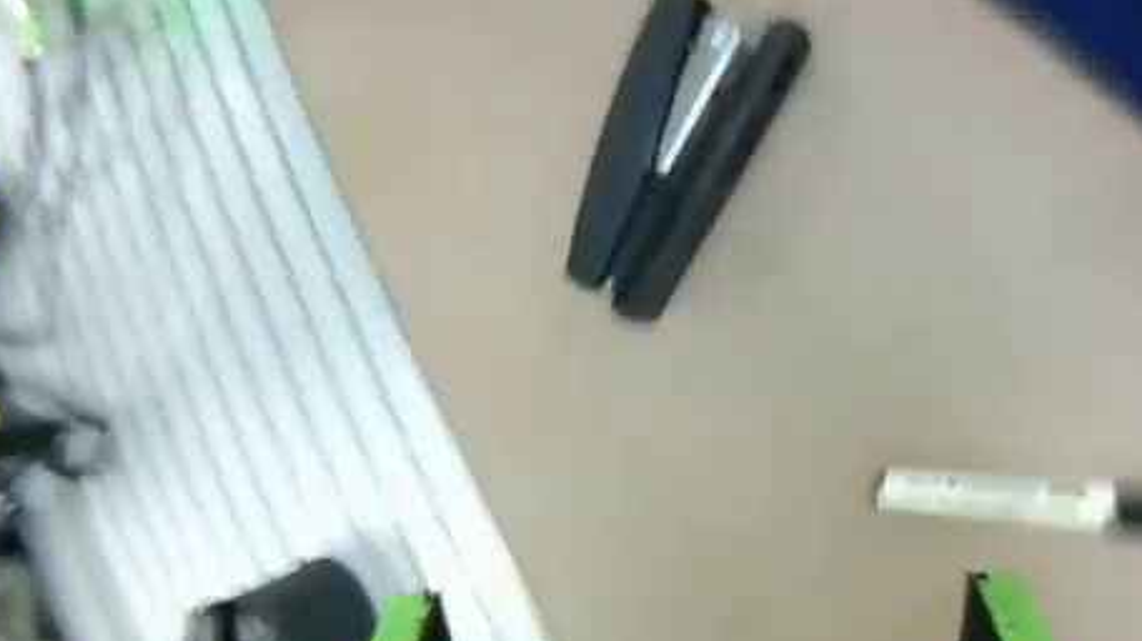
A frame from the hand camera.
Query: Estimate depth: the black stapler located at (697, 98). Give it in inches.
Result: 12.4
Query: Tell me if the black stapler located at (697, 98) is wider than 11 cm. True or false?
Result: false
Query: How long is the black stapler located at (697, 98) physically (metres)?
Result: 0.108
